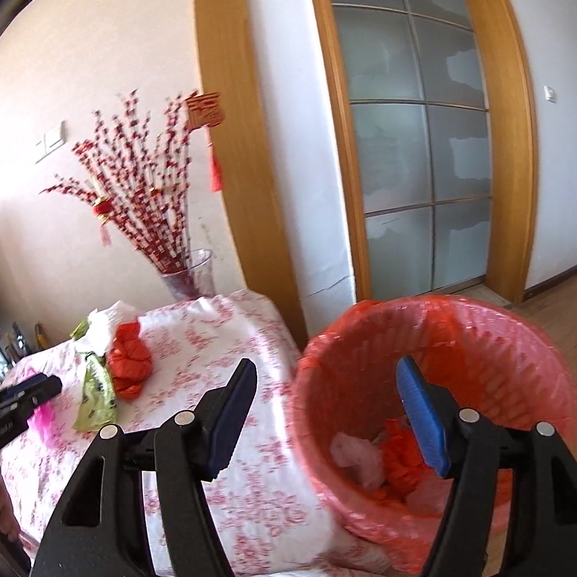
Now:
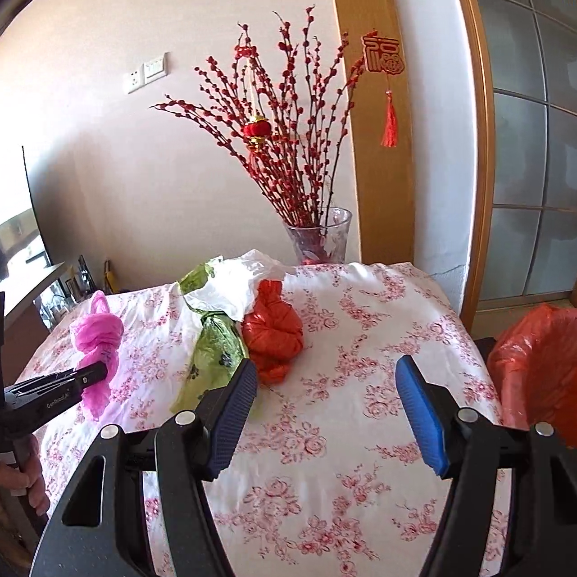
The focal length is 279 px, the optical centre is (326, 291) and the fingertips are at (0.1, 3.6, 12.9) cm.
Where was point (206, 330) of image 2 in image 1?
[88, 367]
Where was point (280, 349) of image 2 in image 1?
[131, 373]
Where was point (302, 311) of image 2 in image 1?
[158, 344]
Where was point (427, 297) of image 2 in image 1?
[248, 316]
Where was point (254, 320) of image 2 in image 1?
[114, 354]
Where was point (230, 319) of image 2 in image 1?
[98, 356]
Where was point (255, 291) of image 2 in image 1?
[114, 333]
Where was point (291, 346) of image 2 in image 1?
[137, 370]
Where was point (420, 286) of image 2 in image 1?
[246, 308]
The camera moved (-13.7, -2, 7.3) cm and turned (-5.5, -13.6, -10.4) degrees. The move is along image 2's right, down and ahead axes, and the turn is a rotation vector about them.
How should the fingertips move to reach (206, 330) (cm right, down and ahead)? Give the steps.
In image 1: (88, 367)
Lens distortion: too large to triangulate
Estimated depth ≈ 26.1 cm
Right of the camera ≈ -12.1 cm
Down from the camera ≈ 3.9 cm
Offset = (right, down, depth) − fingertips = (-12.1, 3.9, 26.1) − (0.1, 3.6, 12.9) = (-12.2, 0.3, 13.2) cm
Would closing now pinch that exact spot? no
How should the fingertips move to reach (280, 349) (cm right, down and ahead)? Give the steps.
In image 1: (131, 373)
Lens distortion: too large to triangulate
Estimated depth ≈ 25.0 cm
Right of the camera = (x − centre x) × depth ÷ focal length = (280 − 326) × 25.0 ÷ 279 = -4.1 cm
Down from the camera = (y − centre y) × depth ÷ focal length = (349 − 291) × 25.0 ÷ 279 = 5.2 cm
Offset = (right, down, depth) − fingertips = (-4.1, 5.2, 25.0) − (0.1, 3.6, 12.9) = (-4.2, 1.6, 12.1) cm
Would closing now pinch that exact spot? no
